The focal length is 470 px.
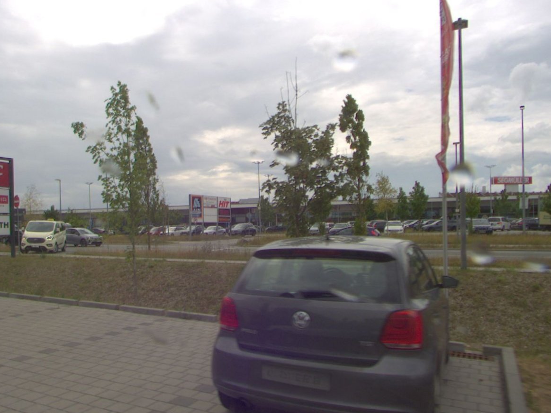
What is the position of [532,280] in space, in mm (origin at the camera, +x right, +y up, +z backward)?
(6718, -1916, -13386)

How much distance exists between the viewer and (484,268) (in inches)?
642

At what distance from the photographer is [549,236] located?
4255 cm

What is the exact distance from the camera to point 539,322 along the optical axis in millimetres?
11980

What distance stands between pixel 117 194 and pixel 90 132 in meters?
2.21

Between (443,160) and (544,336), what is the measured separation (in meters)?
4.84

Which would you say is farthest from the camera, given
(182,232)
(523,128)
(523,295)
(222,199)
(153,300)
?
(182,232)

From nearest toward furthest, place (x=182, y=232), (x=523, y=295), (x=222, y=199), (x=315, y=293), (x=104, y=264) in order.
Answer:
(x=315, y=293) → (x=523, y=295) → (x=104, y=264) → (x=222, y=199) → (x=182, y=232)

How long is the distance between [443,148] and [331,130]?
9.34 ft

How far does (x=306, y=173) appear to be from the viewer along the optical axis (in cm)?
1006

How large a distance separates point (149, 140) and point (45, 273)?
9.54 meters

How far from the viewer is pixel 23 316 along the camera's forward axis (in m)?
7.64

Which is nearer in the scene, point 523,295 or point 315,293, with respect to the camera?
point 315,293

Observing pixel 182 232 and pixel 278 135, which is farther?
pixel 182 232

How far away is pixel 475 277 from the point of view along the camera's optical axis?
1374 cm

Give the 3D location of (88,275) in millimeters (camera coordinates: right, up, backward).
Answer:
(-7218, -2558, -17120)

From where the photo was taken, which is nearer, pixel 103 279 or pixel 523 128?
pixel 103 279

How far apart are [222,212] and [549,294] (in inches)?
1650

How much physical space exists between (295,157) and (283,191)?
1.28 meters

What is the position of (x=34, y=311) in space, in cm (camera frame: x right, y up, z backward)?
(-448, -188, -805)

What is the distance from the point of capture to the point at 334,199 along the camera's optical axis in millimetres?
11287

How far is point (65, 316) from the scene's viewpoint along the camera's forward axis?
769 centimetres

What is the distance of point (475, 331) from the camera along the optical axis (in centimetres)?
1200
